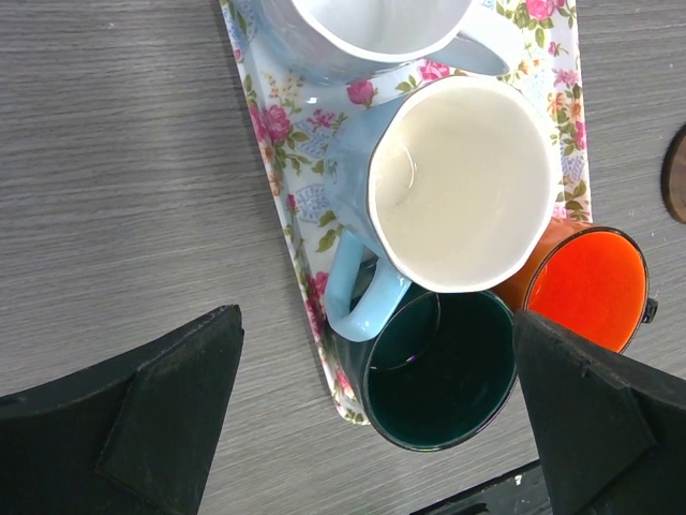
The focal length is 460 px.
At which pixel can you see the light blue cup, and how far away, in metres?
(455,182), 0.231 metres

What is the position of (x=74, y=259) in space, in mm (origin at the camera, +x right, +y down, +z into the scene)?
(-137, 1, 249)

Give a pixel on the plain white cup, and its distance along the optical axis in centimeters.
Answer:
(379,32), 26.2 centimeters

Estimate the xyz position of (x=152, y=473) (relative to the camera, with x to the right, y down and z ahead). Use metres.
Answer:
(-0.038, 0.043, 0.096)

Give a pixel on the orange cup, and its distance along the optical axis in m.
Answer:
(584, 290), 0.275 m

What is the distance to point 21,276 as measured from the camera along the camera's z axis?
0.800 feet

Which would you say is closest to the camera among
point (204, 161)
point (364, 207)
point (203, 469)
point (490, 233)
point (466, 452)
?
point (203, 469)

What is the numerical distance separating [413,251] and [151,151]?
0.477 feet

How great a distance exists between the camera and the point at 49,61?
0.228m

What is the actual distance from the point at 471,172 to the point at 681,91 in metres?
0.254

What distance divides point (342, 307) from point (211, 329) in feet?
0.277

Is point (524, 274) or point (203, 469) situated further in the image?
point (524, 274)

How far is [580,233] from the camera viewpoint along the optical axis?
0.227m

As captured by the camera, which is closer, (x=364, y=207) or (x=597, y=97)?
(x=364, y=207)

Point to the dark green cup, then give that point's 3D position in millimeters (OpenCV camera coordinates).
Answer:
(438, 370), at (61, 71, 286)

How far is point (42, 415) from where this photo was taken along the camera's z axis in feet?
0.220

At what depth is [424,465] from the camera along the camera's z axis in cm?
34.4

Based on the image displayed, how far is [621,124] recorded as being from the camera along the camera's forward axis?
0.329 metres

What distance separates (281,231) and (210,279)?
4.8cm

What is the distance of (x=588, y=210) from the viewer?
0.317 m

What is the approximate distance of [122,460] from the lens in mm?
85
